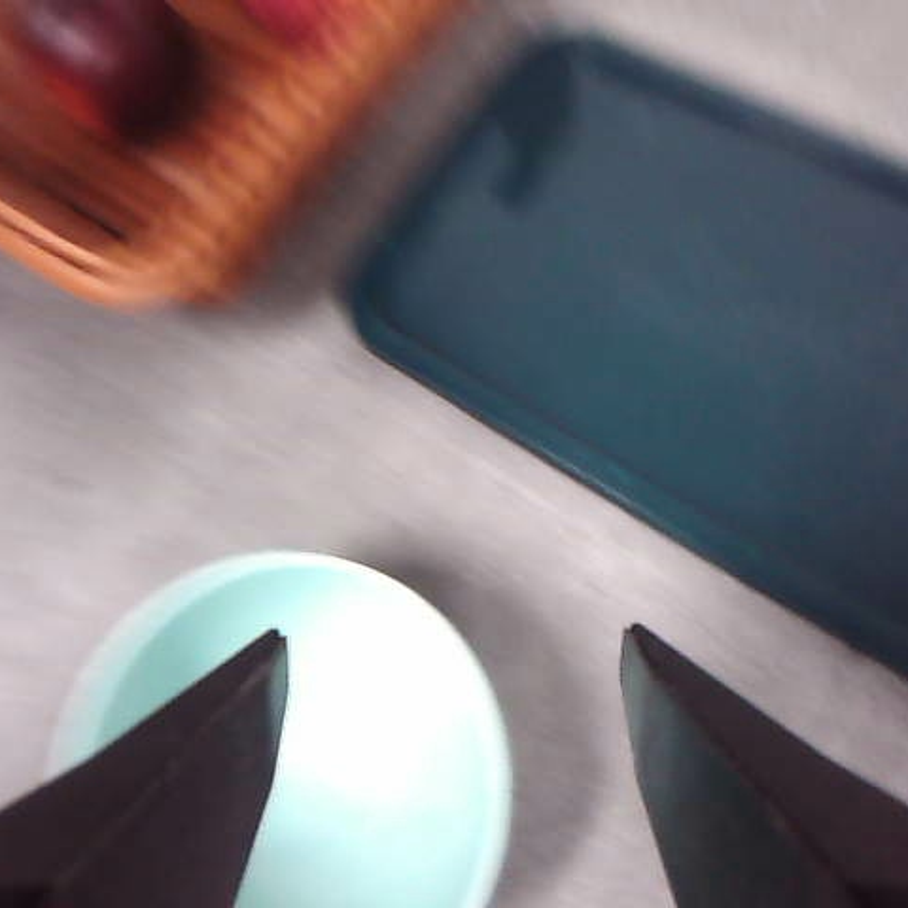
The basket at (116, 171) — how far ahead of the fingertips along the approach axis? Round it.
~28 centimetres
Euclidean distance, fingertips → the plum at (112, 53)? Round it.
~29 centimetres
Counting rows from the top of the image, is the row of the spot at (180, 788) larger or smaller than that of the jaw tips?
Larger
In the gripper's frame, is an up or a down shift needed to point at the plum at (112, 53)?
Up
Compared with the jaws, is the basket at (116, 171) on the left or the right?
Left
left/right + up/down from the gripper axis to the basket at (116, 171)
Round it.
Left: 14 centimetres, then up: 5 centimetres
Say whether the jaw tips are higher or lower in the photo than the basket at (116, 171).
Lower
